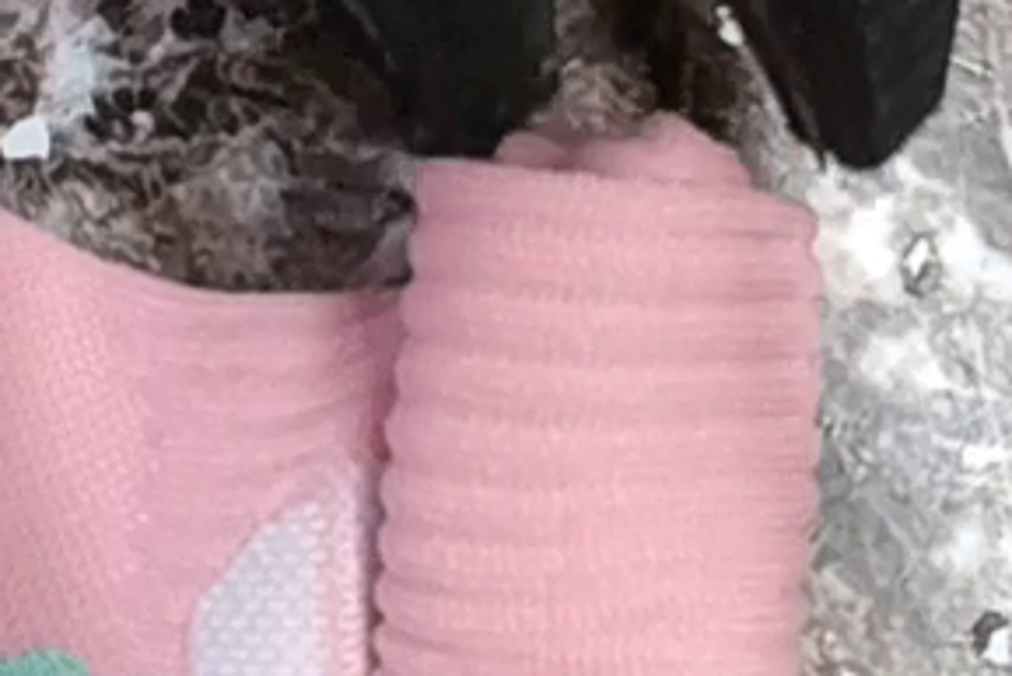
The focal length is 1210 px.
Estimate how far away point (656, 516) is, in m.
0.085
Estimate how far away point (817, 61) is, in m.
0.080
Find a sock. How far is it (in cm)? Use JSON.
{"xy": [604, 425], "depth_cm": 8.6}
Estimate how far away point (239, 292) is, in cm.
11.7
